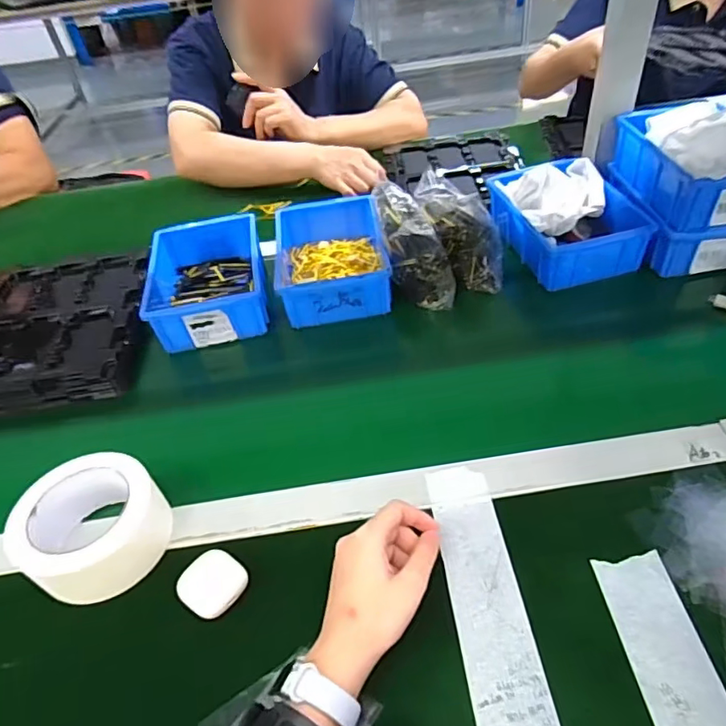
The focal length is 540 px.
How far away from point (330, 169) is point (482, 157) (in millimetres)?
273

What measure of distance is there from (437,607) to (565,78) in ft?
3.328

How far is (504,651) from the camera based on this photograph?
36.2 cm

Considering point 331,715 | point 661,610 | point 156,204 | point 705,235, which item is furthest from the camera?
point 156,204

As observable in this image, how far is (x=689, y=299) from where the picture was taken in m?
0.670

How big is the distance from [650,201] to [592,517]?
0.424m

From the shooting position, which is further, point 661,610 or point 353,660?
point 661,610

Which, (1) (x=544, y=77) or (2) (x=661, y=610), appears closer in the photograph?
(2) (x=661, y=610)

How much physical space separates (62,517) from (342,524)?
0.246 meters

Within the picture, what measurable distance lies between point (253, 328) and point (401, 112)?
2.046ft

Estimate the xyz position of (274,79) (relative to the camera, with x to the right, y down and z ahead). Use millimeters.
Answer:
(-168, -544, 1085)

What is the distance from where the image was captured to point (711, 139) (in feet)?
2.113

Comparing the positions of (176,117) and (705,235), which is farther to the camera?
(176,117)

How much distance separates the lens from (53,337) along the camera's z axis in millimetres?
689

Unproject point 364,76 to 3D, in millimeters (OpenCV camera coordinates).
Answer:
(5, -556, 1095)

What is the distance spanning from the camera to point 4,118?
109.2 cm

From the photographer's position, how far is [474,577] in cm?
40.4

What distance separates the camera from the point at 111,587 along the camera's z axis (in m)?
0.423

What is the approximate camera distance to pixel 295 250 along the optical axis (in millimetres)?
784

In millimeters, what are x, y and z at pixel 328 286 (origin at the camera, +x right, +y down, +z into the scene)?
(-38, -87, 636)

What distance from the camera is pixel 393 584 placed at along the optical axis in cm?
35.8

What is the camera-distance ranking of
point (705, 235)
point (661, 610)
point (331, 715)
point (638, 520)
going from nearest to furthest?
point (331, 715) < point (661, 610) < point (638, 520) < point (705, 235)

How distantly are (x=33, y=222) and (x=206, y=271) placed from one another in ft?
1.540
